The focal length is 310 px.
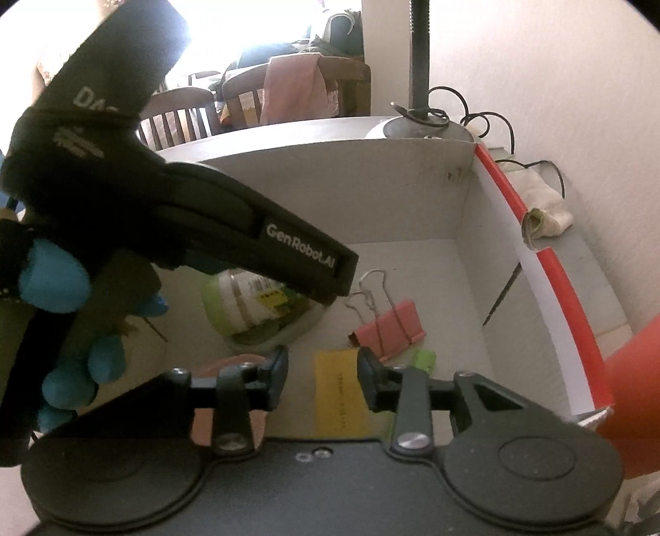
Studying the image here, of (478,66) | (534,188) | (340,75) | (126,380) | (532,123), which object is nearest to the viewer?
(126,380)

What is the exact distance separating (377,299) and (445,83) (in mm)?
718

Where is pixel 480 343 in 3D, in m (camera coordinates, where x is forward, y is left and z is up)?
(0.211, -0.119, -0.047)

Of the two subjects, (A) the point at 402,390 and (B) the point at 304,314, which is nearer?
(A) the point at 402,390

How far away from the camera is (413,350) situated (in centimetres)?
21.5

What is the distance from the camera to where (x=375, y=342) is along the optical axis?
20.3 cm

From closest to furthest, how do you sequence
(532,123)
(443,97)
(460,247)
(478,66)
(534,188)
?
(460,247)
(534,188)
(532,123)
(478,66)
(443,97)

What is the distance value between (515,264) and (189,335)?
250 millimetres

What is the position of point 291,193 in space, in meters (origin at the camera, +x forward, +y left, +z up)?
(0.240, 0.027, 0.072)

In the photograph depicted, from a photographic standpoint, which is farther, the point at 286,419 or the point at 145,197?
the point at 286,419

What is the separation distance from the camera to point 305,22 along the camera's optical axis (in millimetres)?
2435

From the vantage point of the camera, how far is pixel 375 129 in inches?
15.42

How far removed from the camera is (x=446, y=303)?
0.774ft

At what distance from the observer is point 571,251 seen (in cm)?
25.8

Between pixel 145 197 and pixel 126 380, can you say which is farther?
pixel 126 380

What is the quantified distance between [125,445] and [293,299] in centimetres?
15.9

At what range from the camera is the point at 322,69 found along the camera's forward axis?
29.12 inches

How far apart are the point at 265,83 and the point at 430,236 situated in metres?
0.789

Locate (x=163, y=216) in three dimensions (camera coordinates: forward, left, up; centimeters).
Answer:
(7.3, 4.3, 1.8)

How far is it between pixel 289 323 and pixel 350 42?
185.7 cm

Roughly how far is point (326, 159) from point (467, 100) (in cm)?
56.6

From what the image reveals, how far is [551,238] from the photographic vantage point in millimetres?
272

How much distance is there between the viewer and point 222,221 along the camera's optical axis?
0.269 feet
